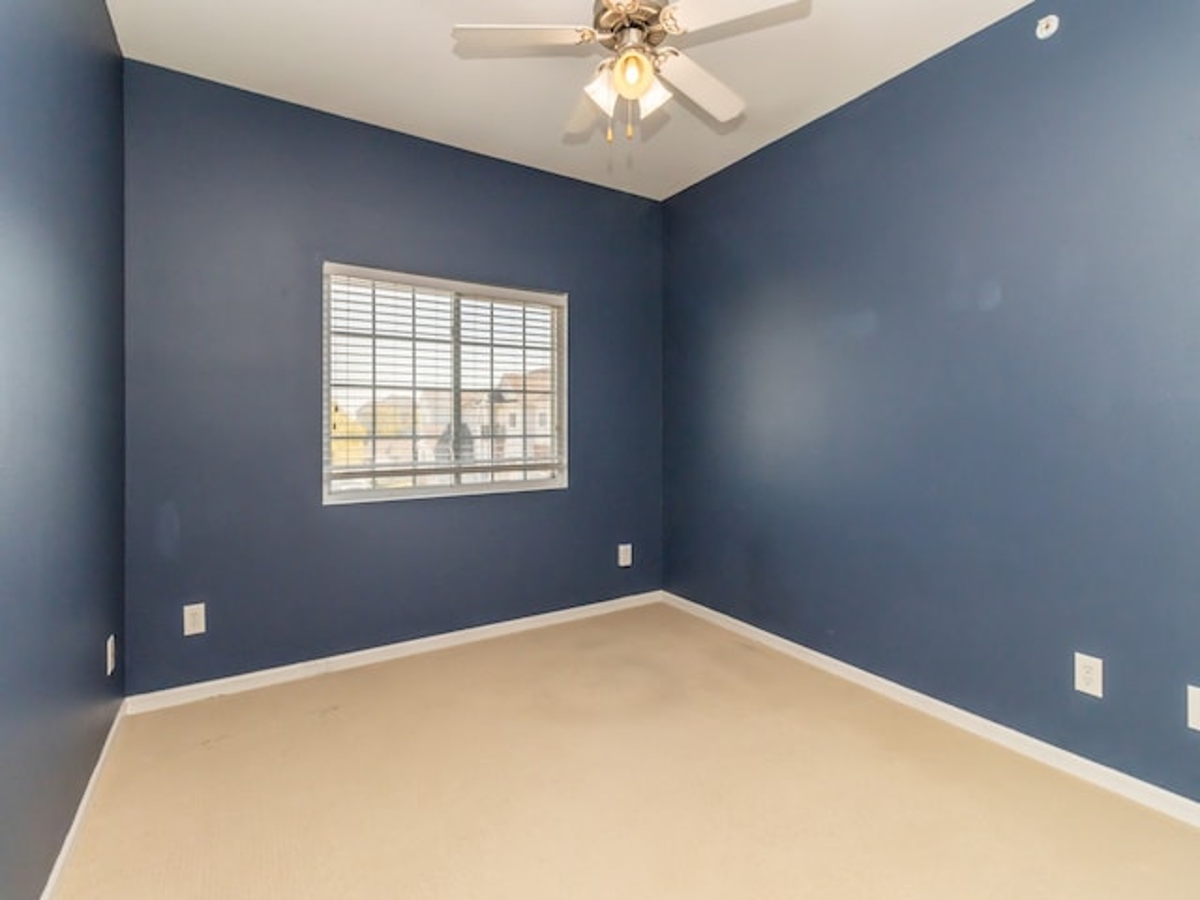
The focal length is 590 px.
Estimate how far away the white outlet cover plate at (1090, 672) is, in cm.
197.8
